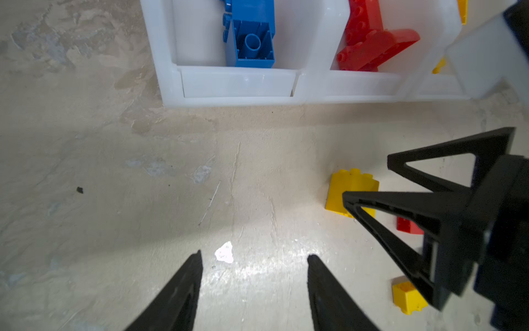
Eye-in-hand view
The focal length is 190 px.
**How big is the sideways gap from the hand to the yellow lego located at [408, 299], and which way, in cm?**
16.5 centimeters to the right

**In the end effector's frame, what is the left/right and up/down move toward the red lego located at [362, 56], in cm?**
11.1 centimeters to the right, then 9.1 centimeters up

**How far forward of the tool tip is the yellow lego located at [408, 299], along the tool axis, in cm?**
~5.1 centimeters

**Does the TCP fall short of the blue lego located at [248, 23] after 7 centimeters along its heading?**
yes

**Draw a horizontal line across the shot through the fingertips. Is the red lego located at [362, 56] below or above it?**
above

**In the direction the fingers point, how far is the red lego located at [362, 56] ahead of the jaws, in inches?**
~5.9 inches

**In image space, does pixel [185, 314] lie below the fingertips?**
yes

